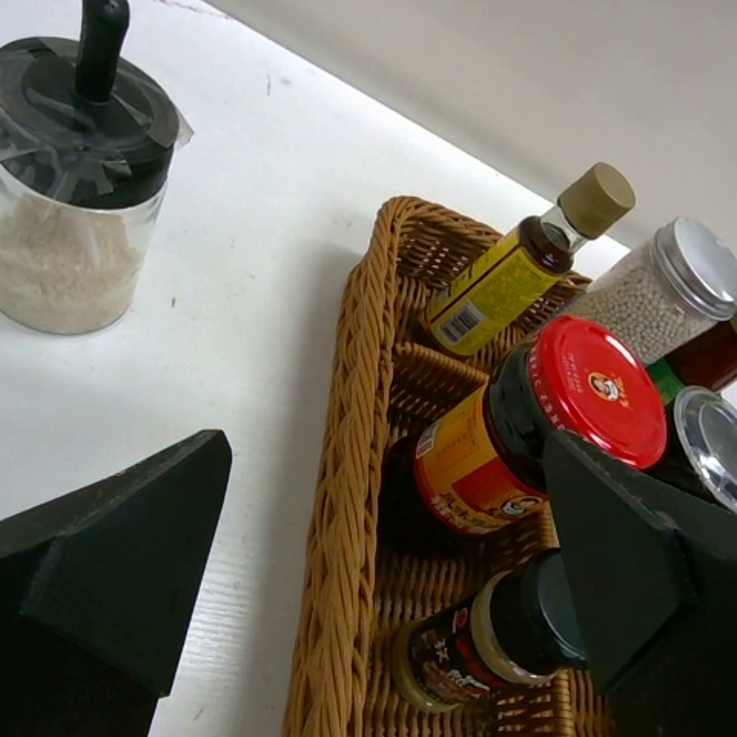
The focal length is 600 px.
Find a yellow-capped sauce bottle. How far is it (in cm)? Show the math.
Position in the image: (532, 257)
Endpoints: (436, 342), (623, 176)
Apparent size = sqrt((623 - 436)^2 + (342 - 176)^2) = 250 px
Actual size ≈ 13.9 cm
Depth = focal length * actual size / apparent size = 600 * 13.9 / 250 = 33.4 cm
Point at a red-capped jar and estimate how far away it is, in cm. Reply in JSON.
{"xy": [461, 479], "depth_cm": 25.2}
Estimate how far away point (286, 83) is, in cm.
46.9
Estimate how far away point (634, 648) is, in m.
0.092
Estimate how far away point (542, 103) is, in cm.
56.4
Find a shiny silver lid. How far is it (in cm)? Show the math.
Position in the image: (699, 264)
Endpoints: (668, 225), (734, 311)
Apparent size = sqrt((734 - 668)^2 + (311 - 225)^2) = 108 px
Actual size ≈ 5.5 cm
Depth = focal length * actual size / apparent size = 600 * 5.5 / 108 = 30.6 cm
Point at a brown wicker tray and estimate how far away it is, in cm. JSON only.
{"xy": [333, 705], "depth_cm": 19.6}
